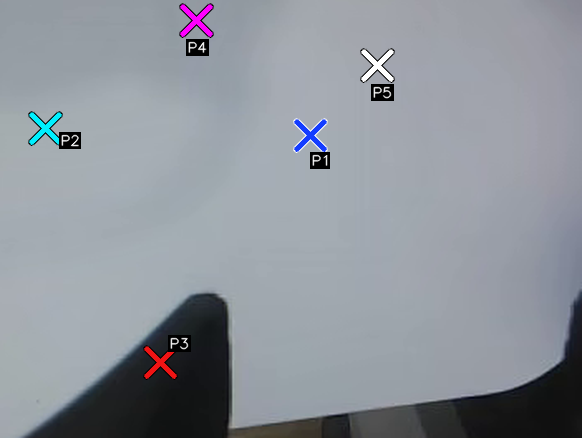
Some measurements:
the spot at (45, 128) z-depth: 28.4 cm
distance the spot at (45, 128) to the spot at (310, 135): 8.8 cm
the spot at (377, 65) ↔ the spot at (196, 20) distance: 6.3 cm
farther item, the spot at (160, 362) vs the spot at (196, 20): the spot at (196, 20)
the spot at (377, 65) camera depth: 27.9 cm
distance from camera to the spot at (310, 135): 28.5 cm
